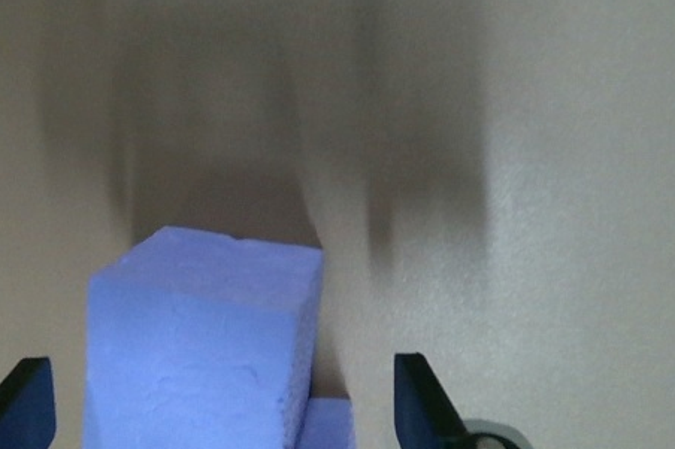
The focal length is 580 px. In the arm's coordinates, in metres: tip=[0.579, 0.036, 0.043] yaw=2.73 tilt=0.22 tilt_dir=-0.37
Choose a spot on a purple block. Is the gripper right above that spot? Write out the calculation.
Purple block: pixel (203, 381)
Where the gripper would land: (225, 361)
Error right in the picture ≈ -0.001 m
Error up in the picture ≈ 0.003 m
Picture right, in the arm's axes = (cos(yaw), sin(yaw)) = (cos(2.73), sin(2.73)) = (-0.916, 0.400)
Picture up, in the arm's axes = (-sin(yaw), cos(yaw)) = (-0.400, -0.916)
Move = error right · picture right + error up · picture up = -0.001 · (-0.916, 0.400) + 0.003 · (-0.400, -0.916) = (0.000, -0.003) m
Goal = tip + move = (0.579, 0.036) + (0.000, -0.003) = (0.579, 0.033) m
Length of the move = √(0.000² + (-0.003)²) = 0.003 m
Lined up (within 0.02 m)? 0.003 < 0.02, so yes
